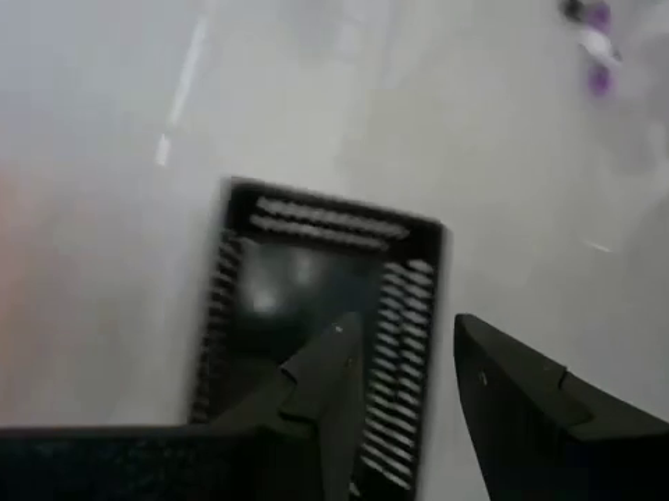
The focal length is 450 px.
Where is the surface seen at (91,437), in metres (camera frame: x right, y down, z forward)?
(-0.019, 0.015, 0.037)

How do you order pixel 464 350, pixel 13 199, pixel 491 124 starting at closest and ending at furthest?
pixel 464 350 < pixel 13 199 < pixel 491 124

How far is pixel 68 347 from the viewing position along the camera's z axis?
22.9 centimetres

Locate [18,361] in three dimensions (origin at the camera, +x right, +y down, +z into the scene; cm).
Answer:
(-14.9, 5.3, 22.3)

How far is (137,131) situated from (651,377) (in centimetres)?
39.6

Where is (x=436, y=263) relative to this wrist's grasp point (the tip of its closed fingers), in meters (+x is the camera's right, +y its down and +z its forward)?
(0.034, -0.013, 0.119)

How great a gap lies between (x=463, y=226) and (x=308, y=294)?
11.5 centimetres

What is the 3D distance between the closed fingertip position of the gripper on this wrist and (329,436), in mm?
49

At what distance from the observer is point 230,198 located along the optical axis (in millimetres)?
205

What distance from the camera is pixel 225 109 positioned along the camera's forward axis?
0.853ft

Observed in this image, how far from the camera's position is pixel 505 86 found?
1.035 feet

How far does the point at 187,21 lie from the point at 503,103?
211 millimetres

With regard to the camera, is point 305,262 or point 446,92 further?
point 446,92

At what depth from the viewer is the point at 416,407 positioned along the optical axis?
219mm

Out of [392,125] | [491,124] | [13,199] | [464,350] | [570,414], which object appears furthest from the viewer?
[491,124]

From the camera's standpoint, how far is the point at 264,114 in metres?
0.266

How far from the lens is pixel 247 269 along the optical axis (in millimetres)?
249

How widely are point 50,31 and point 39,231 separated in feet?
0.337

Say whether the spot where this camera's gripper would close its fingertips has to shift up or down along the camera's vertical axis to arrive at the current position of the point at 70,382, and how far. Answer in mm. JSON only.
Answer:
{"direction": "down", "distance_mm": 44}

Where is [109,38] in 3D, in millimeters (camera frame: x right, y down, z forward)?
(-118, -112, 247)

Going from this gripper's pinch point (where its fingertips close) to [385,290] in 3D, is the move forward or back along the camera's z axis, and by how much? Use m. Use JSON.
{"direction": "forward", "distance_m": 0.154}

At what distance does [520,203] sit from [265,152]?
7.03 inches

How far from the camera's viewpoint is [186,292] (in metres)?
0.246

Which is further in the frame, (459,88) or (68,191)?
(459,88)

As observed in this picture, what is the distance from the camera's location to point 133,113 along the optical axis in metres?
0.247

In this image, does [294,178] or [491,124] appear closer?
[294,178]

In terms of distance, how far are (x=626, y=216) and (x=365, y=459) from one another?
271 mm
